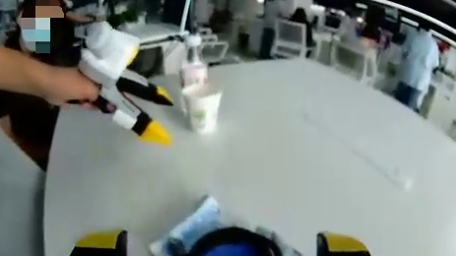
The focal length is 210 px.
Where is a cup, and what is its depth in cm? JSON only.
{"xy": [201, 98], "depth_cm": 35.8}
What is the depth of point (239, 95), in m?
0.56
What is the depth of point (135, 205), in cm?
26.7
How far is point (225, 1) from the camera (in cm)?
381.2
